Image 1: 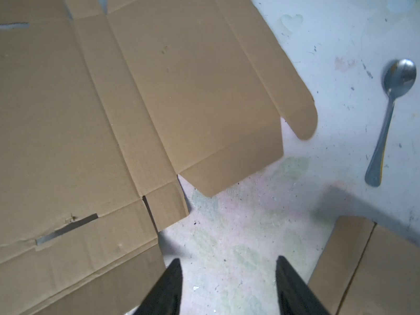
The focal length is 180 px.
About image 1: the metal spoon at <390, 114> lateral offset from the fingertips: right 8.6 inches
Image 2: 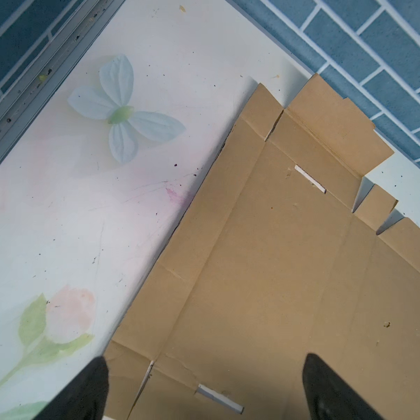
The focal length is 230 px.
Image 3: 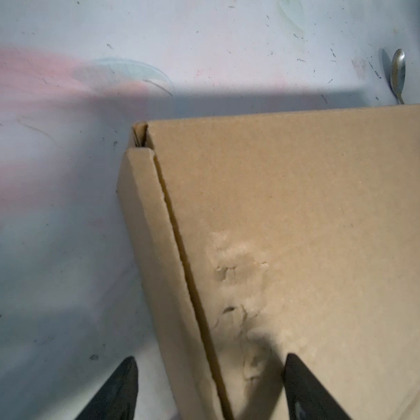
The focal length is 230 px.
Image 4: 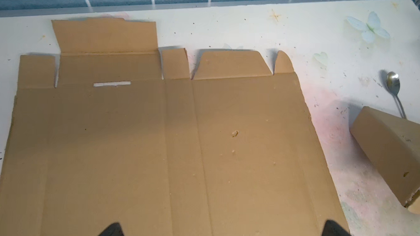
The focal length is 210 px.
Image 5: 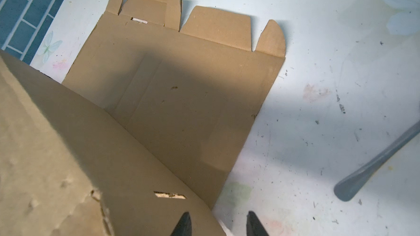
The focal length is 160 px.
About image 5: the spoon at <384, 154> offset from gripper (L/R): right 7.3 inches
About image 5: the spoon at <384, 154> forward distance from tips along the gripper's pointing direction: 3.2 inches
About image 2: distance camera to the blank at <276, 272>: 11.1 inches
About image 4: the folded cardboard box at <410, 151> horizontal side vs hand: right
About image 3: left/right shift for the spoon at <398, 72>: right 9.2 inches
